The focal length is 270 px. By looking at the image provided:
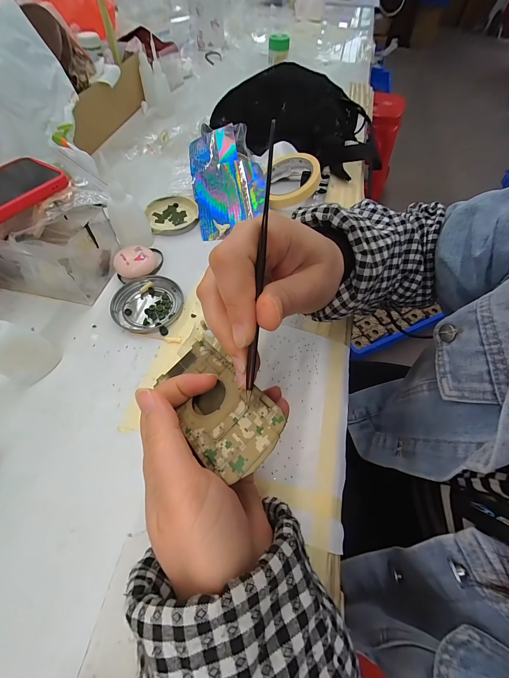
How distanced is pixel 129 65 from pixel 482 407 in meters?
0.81

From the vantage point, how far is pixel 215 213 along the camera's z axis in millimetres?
385

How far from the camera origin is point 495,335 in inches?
8.02

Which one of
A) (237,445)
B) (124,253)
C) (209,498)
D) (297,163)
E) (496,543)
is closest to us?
(209,498)

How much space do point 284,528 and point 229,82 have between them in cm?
116.9

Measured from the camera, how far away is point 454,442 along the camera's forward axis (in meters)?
0.23

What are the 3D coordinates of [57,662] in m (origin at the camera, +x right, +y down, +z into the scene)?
(-0.126, 0.207, 0.174)

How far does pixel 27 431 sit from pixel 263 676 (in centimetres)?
25.8

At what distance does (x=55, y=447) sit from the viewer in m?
0.24

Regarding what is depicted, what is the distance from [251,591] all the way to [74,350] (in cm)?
27.6

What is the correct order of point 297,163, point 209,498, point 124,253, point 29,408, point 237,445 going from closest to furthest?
1. point 209,498
2. point 237,445
3. point 29,408
4. point 124,253
5. point 297,163

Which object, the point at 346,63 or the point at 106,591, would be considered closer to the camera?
the point at 106,591

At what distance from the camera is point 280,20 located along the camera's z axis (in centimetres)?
111.0

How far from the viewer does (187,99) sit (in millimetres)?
858

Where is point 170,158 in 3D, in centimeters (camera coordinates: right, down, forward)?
(-15.3, -33.0, 49.4)

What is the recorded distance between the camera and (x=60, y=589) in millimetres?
191

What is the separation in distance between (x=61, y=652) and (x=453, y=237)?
44.8 centimetres

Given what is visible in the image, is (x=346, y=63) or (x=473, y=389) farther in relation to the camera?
(x=346, y=63)

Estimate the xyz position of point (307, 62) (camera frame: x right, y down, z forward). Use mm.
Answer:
(191, -999, 978)

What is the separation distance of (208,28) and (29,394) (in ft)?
3.77

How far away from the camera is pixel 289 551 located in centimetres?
12.4

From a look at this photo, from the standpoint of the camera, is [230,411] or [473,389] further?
[473,389]

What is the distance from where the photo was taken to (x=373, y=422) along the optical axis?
0.43 meters
